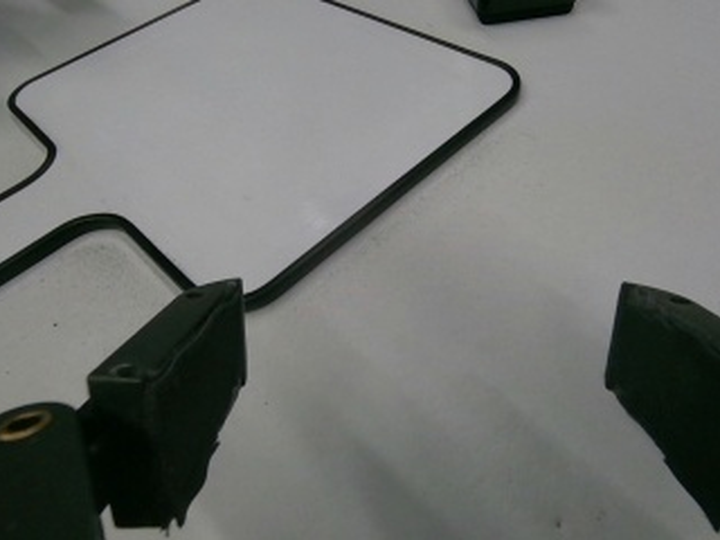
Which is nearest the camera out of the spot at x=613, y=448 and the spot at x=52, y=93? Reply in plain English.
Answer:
Between the spot at x=52, y=93 and the spot at x=613, y=448, the nearer to the camera turns out to be the spot at x=613, y=448.
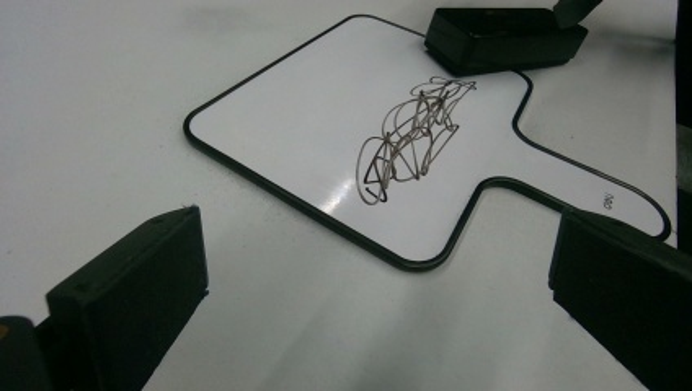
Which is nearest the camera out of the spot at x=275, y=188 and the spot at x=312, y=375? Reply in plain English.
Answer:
Between the spot at x=312, y=375 and the spot at x=275, y=188, the nearer to the camera turns out to be the spot at x=312, y=375.
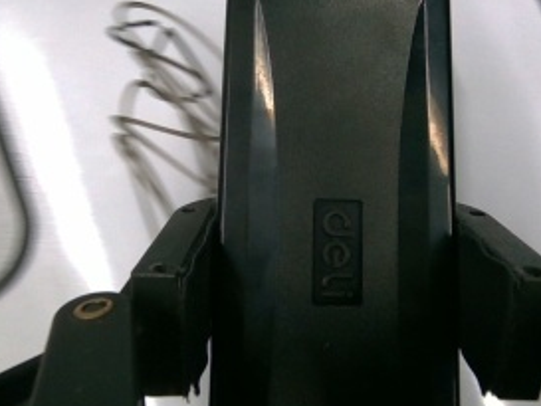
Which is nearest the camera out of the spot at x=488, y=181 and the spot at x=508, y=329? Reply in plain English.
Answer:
Between the spot at x=508, y=329 and the spot at x=488, y=181, the nearer to the camera turns out to be the spot at x=508, y=329.
